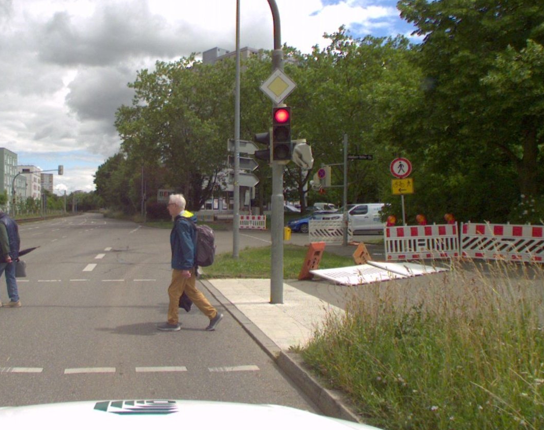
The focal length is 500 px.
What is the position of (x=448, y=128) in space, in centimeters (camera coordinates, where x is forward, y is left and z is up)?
(2065, -591, 309)

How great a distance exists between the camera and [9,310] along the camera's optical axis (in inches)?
279

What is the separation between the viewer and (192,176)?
177 ft

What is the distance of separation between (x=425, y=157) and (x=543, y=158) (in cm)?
452

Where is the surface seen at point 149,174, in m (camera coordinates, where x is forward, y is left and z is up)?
(57.21, 14.54, 4.66)

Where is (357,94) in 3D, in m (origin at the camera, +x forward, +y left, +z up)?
(33.58, -4.66, 7.28)

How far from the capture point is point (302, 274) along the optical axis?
11304 millimetres

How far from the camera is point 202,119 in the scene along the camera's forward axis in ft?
155

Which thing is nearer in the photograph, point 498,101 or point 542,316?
point 542,316

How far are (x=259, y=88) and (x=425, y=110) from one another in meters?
11.4

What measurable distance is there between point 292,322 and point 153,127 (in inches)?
1513

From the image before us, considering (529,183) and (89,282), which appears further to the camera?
(529,183)

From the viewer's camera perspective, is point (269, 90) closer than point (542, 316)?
No

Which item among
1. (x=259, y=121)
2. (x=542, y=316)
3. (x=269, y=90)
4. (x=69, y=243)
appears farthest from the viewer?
(x=259, y=121)

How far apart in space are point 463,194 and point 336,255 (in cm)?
627

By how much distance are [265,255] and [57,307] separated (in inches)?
334

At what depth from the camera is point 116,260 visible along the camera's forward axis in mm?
14204

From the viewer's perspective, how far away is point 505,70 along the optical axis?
14619mm

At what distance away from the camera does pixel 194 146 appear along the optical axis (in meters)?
41.4

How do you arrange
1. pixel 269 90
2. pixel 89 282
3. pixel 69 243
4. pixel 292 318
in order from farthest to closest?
pixel 69 243 > pixel 89 282 > pixel 269 90 > pixel 292 318

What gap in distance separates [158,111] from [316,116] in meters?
13.6

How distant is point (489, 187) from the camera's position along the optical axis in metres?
18.4

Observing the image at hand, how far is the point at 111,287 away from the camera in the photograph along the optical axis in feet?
30.8
